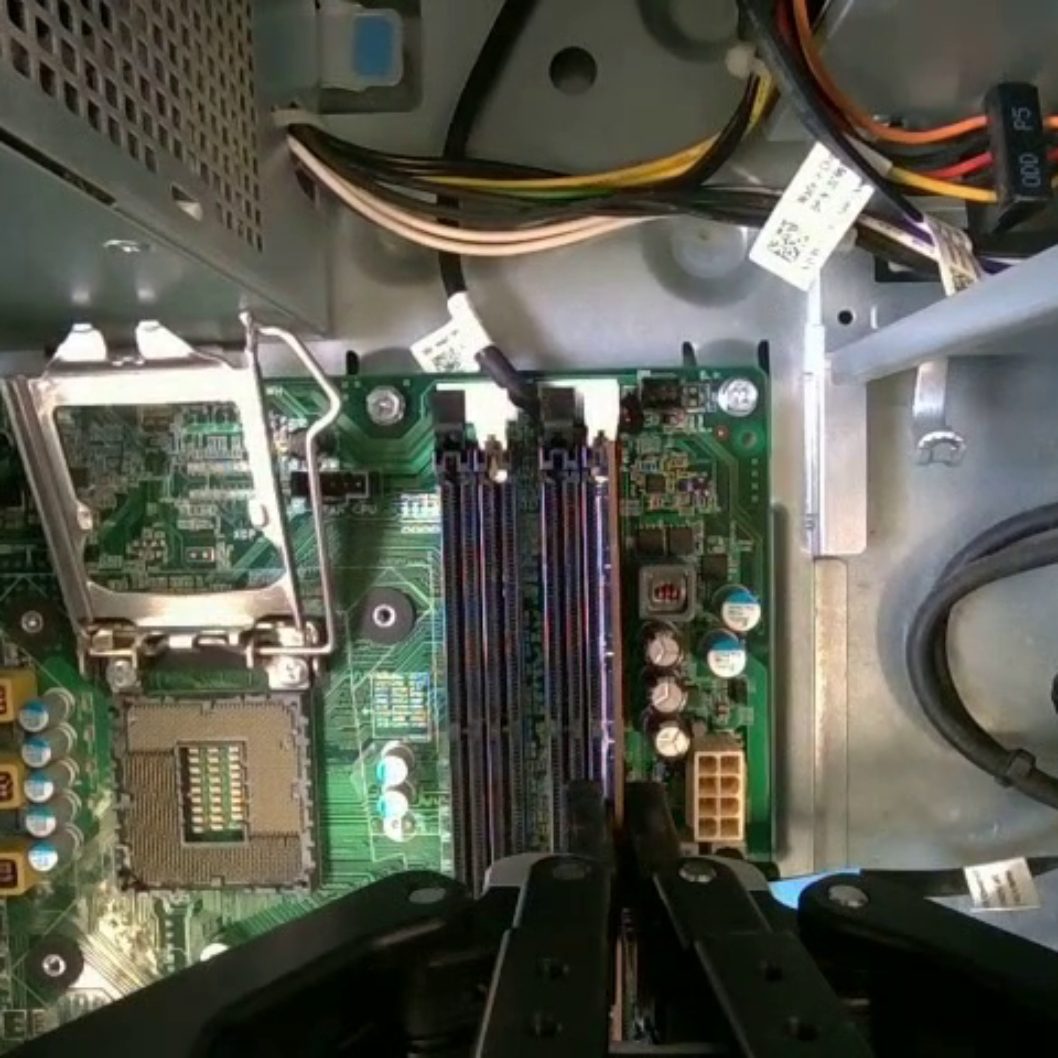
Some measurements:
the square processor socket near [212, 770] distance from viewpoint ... 0.18 m
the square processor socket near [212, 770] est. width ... 0.04 m
